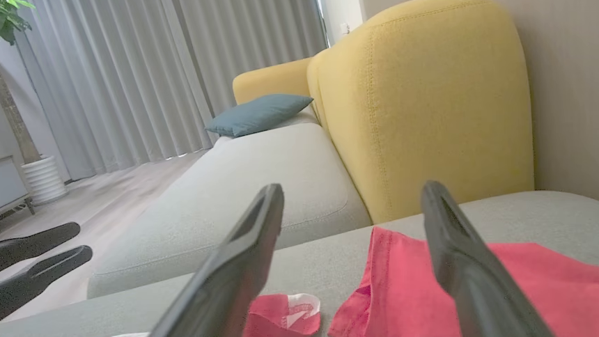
So is the spot at pixel x=439, y=82 further from the camera than 0.3 m, would you say? Answer: yes
I need to know: is the spot at pixel x=216, y=88 over 3 m from the camera? Answer: yes
Length of the straight line joining the spot at pixel x=588, y=3 and the spot at pixel x=216, y=88 in m? Answer: 3.61 m
camera-to-spot at pixel x=165, y=37 minus camera-to-spot at pixel x=588, y=3 in m? Answer: 3.18 m
What's the camera's distance to the spot at pixel x=125, y=137 in m? Answer: 3.85 m
Find the depth of the spot at pixel x=573, y=43. In m, please. Answer: 0.45 m
I want to know how far the spot at pixel x=148, y=131 is from the camera. In m, please. Answer: 3.84 m
For the log: distance between the spot at pixel x=125, y=137 and the spot at pixel x=573, y=43 in m? Answer: 4.06 m
